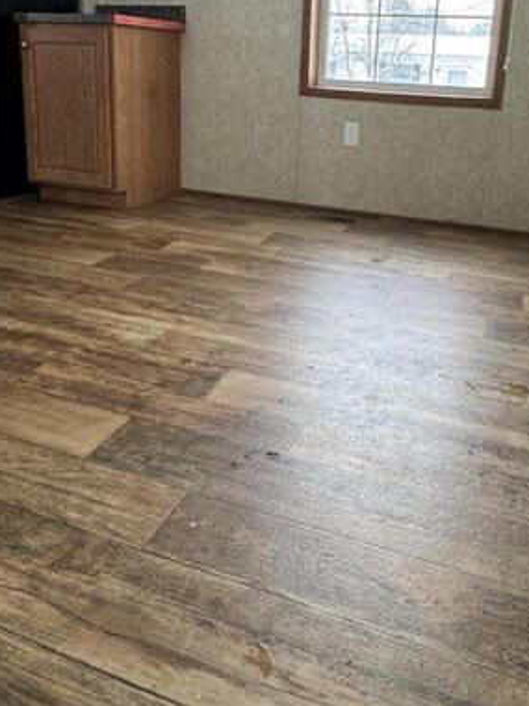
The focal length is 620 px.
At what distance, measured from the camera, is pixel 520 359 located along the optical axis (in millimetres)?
1732

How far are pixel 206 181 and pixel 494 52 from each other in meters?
1.64

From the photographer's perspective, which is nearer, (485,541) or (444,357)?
(485,541)

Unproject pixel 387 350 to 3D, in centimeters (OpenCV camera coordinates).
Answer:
(35, -3, 178)

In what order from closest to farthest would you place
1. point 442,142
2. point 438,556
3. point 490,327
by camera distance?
point 438,556, point 490,327, point 442,142

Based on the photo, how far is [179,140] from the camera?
10.9ft

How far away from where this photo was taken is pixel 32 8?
2984 millimetres

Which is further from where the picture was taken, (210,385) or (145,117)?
(145,117)

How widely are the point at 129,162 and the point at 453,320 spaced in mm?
1849

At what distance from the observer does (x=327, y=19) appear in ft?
9.16

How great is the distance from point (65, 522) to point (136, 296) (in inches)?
40.5

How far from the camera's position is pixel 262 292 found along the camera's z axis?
2.14 metres

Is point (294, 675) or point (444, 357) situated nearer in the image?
point (294, 675)

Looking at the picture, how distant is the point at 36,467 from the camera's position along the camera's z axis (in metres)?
1.31

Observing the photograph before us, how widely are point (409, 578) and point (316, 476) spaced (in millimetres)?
276

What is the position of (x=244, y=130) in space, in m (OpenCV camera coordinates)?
(-0.11, -1.20, 3.15)

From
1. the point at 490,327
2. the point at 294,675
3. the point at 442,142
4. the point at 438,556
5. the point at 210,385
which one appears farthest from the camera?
the point at 442,142

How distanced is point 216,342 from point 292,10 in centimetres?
196

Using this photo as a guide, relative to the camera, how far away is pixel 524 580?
3.53 feet

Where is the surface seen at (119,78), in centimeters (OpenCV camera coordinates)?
(-69, -132, 277)

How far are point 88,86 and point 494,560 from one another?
104 inches

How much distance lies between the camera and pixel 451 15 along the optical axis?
2573 mm

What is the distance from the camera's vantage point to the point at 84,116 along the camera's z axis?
9.44ft
